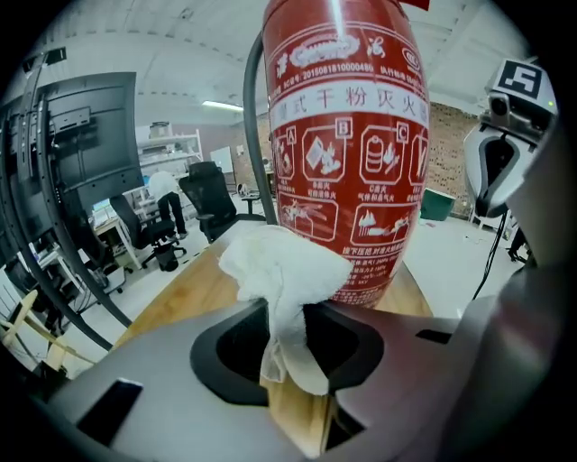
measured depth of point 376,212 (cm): 6
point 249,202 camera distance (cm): 141
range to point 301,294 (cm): 8
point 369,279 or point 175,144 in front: point 369,279
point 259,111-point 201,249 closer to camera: point 201,249
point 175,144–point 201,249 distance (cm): 248
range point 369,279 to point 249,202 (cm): 142
